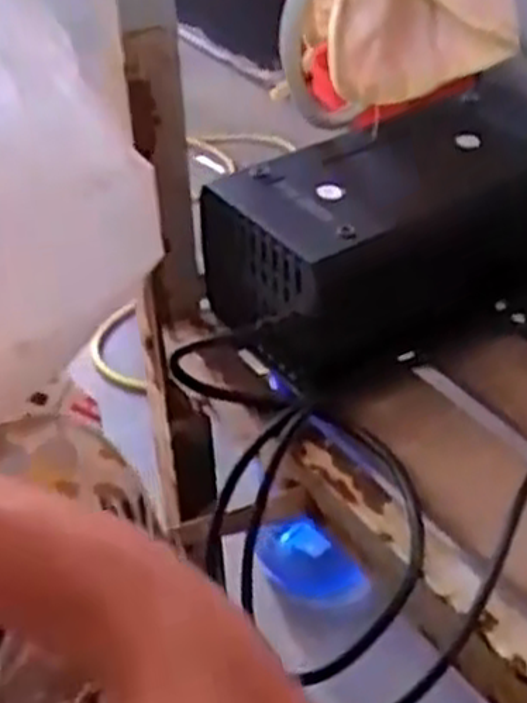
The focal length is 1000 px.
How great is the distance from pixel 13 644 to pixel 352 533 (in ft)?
0.59

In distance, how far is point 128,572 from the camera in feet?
0.81

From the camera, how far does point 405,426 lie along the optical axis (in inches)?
19.72

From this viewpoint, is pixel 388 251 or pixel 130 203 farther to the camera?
pixel 388 251

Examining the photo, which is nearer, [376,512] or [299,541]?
[376,512]

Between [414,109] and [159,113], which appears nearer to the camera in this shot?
[159,113]

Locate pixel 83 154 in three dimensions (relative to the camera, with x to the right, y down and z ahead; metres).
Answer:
(-0.064, -0.071, 0.361)

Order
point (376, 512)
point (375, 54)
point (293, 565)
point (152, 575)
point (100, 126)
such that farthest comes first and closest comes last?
1. point (293, 565)
2. point (375, 54)
3. point (376, 512)
4. point (100, 126)
5. point (152, 575)

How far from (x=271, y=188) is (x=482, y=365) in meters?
0.15

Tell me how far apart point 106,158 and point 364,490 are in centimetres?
19.3

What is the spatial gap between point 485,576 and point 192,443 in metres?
0.26

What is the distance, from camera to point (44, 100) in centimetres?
33.7

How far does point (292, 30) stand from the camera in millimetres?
533

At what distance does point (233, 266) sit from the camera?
52.7 centimetres

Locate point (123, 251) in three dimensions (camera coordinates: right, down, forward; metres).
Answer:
(-0.053, -0.038, 0.383)

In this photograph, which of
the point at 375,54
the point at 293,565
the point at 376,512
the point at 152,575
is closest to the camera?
the point at 152,575

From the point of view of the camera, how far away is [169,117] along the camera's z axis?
490 millimetres

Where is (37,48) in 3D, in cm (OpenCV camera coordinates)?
(-7.4, -10.0, 33.2)

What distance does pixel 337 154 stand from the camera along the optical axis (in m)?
0.53

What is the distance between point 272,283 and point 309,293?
3.0cm

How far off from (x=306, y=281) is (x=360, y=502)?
0.11 metres

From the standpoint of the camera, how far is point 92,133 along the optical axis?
0.36 m

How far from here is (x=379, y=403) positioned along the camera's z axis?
19.98 inches
